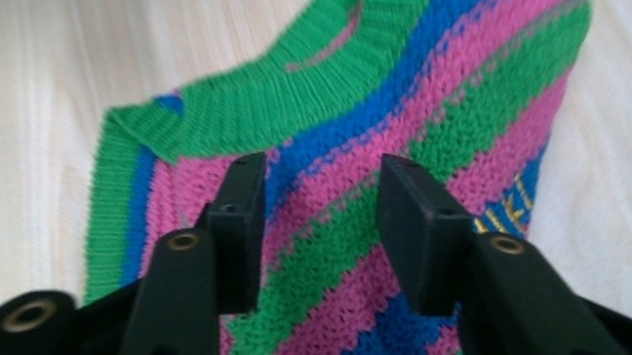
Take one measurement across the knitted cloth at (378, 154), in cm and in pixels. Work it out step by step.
True size ≈ 15.7 cm
Endpoints: (97, 154), (541, 154)
Size in the image = 541 - 97 = 444 px
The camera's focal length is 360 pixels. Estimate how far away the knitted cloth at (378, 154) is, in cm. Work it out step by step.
Depth = focal length · true size / size in the image = 360 · 15.7 / 444 = 12.7 cm
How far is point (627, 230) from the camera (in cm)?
12.1
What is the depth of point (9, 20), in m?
0.175
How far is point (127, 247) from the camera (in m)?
0.135
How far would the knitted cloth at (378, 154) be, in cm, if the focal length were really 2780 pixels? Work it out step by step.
Depth = focal length · true size / size in the image = 2780 · 15.7 / 444 = 98.3 cm
